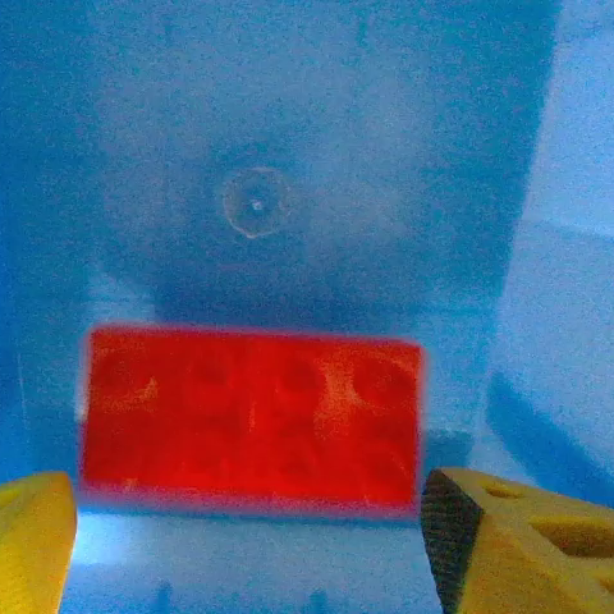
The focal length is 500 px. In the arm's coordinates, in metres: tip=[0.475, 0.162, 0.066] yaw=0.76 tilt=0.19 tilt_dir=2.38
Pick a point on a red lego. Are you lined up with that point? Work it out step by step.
Red lego: pixel (211, 421)
Spot straight below the gripper: (249, 476)
Offset right in the picture ≈ -0.007 m
Offset up in the picture ≈ 0.010 m
Picture right, in the arm's axes = (cos(yaw), sin(yaw)) = (cos(0.76), sin(0.76)) = (0.725, 0.689)
Picture up, in the arm's axes = (-sin(yaw), cos(yaw)) = (-0.689, 0.725)
Move = offset right × picture right + offset up × picture up = -0.007 × (0.725, 0.689) + 0.010 × (-0.689, 0.725) = (-0.012, 0.002) m
New position = tip + move = (0.475, 0.162) + (-0.012, 0.002) = (0.463, 0.164) m
Distance to move = √((-0.012)² + 0.002²) = 0.012 m
Lined up (within 0.02 m)? 0.012 < 0.02, so yes
